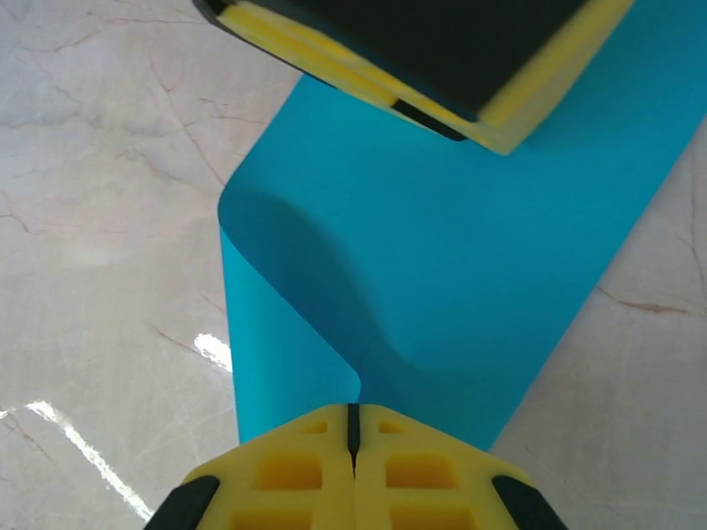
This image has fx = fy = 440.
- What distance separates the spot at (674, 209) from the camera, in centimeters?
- 9.5 centimeters
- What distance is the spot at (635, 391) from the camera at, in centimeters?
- 9.5 centimeters
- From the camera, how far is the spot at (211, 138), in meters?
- 0.135 meters
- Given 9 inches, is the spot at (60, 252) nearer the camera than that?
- yep
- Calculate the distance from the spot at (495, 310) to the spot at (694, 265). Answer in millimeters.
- 42 millimeters
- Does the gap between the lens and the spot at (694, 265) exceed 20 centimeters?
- nope
